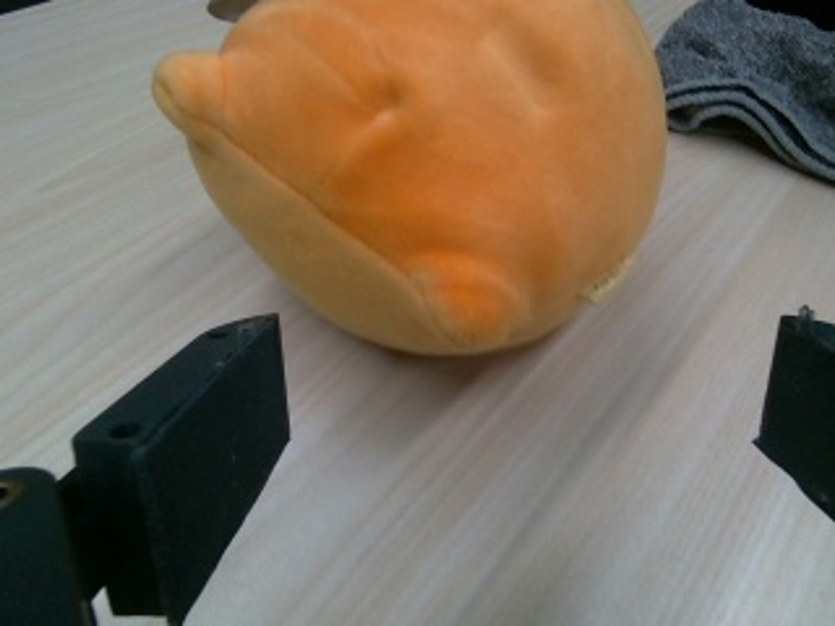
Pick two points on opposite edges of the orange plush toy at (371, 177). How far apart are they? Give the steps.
Actual size ≈ 12.2 cm
Opposite edges: (202, 177), (658, 177)
Size in pixels = 658 - 202 = 456 px
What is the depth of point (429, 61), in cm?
12.2
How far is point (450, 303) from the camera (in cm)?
13.1
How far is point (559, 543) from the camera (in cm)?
15.9
